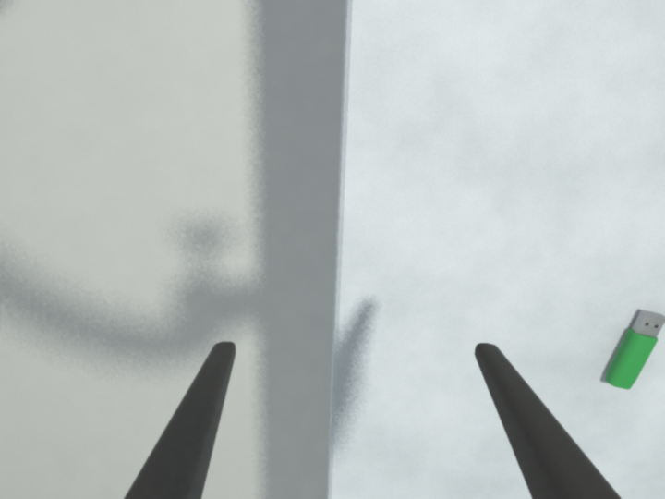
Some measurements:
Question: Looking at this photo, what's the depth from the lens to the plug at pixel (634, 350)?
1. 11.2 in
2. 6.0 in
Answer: 1. 11.2 in

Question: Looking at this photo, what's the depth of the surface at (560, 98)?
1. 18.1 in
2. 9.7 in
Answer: 2. 9.7 in

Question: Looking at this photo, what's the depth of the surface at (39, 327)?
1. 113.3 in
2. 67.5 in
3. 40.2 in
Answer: 3. 40.2 in

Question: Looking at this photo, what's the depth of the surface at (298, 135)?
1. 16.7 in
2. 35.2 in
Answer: 2. 35.2 in

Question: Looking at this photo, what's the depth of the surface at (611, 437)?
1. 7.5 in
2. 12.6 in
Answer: 2. 12.6 in

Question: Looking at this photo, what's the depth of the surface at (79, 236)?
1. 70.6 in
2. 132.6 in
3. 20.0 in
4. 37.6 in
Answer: 4. 37.6 in

